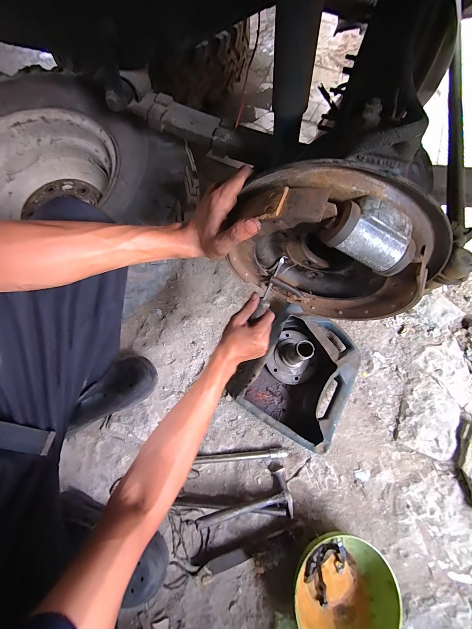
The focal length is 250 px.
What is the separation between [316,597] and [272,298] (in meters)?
0.647

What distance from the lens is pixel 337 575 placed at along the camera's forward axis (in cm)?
51.0

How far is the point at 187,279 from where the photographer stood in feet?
2.485

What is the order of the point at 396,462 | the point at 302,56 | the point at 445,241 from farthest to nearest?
the point at 396,462 > the point at 302,56 > the point at 445,241

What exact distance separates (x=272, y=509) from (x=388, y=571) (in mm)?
228

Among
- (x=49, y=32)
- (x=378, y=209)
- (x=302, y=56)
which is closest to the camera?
(x=378, y=209)

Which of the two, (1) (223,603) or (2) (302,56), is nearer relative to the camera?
(2) (302,56)

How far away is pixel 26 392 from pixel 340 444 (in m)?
0.643

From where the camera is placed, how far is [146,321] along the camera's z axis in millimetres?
701

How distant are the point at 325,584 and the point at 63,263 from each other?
721mm

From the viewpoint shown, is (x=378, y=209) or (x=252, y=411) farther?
(x=252, y=411)

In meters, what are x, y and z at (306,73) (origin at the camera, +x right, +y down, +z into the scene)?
(0.089, -0.303, 0.315)

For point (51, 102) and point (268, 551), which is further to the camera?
point (51, 102)

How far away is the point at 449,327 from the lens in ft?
2.345

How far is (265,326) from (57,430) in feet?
1.196

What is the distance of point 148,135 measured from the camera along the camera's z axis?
24.03 inches

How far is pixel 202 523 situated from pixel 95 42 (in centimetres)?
87.5

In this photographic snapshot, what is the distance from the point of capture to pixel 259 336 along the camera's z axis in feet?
1.399

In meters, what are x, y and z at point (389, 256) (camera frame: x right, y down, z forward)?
(0.150, -0.056, 0.245)

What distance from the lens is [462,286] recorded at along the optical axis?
760 millimetres

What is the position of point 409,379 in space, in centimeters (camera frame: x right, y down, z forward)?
(45.0, 17.0, 65.1)

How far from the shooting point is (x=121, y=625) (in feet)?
1.570

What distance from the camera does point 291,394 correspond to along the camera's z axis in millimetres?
640
